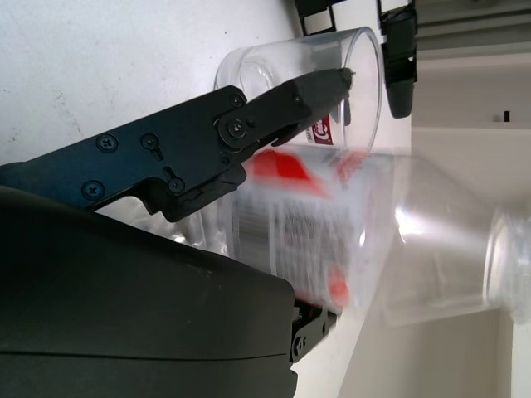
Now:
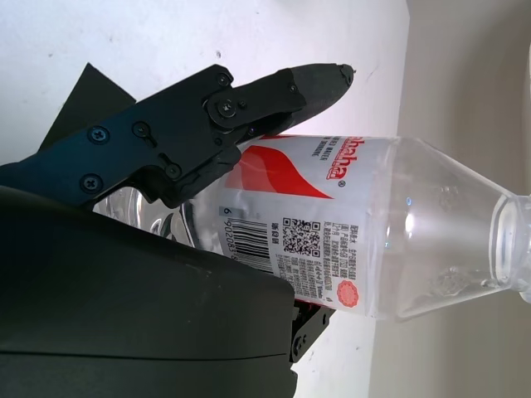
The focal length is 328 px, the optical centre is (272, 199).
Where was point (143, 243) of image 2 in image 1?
on the gripper
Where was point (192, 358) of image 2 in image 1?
on the gripper
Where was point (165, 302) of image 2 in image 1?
on the gripper
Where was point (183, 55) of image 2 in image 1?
hidden
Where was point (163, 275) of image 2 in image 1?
on the gripper
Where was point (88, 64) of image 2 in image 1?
out of view
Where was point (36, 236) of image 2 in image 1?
on the gripper
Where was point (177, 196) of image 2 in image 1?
on the gripper
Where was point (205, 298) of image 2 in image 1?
on the gripper
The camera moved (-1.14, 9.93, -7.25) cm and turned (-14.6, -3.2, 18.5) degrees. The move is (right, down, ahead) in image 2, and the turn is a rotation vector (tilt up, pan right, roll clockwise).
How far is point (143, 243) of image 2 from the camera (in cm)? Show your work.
In image 1: it moves with the camera, so can't triangulate
Depth by eye ≈ 6.0 cm
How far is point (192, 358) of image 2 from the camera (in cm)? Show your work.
In image 1: it moves with the camera, so can't triangulate
Depth by eye ≈ 6.5 cm
